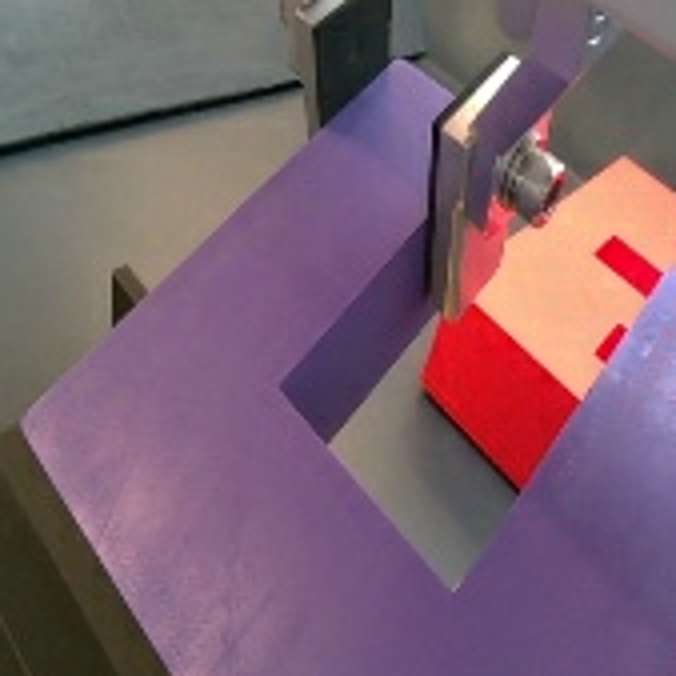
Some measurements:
does the camera sit more than 200 mm from the red board at (550,282)
Reply YES or NO. -> YES.
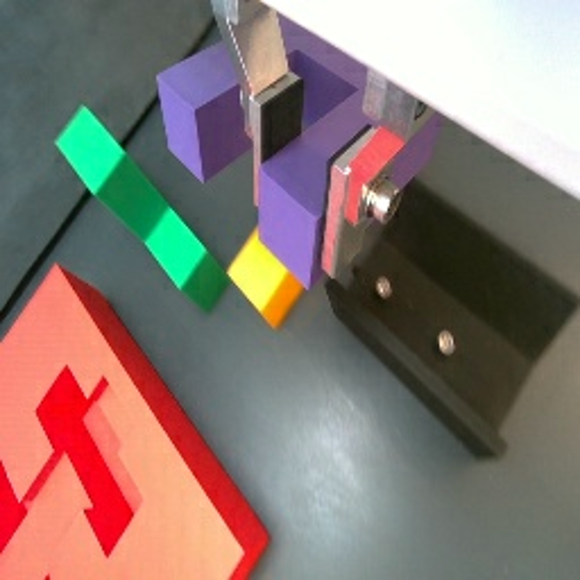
does the camera sit more than 100 mm from the dark fixture at (442,306)
Reply YES or NO. -> YES.
